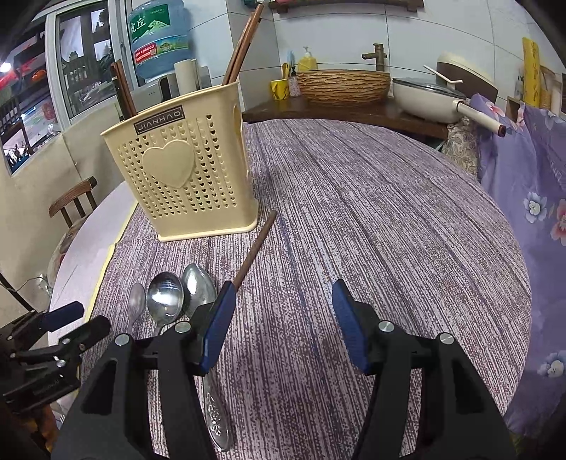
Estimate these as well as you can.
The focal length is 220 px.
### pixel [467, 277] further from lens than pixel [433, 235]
No.

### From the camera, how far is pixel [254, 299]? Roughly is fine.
7 inches.

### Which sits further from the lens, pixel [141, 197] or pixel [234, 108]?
Pixel [141, 197].

